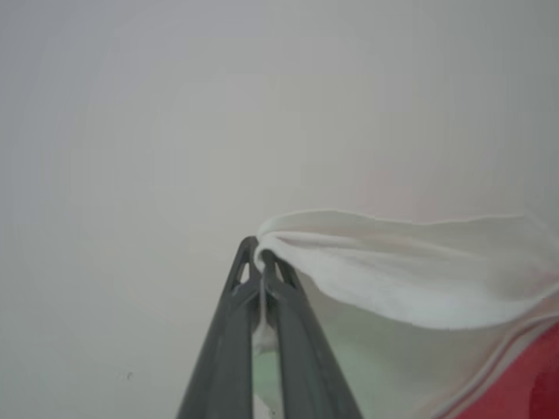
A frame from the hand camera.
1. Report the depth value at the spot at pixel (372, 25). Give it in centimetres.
about 31 centimetres
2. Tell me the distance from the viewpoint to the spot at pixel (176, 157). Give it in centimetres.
about 30 centimetres
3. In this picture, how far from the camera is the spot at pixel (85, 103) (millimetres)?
about 294 millimetres
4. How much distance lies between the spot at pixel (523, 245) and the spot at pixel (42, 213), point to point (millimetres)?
about 451 millimetres
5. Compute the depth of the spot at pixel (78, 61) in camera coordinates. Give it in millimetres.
about 295 millimetres
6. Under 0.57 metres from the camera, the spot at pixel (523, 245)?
yes
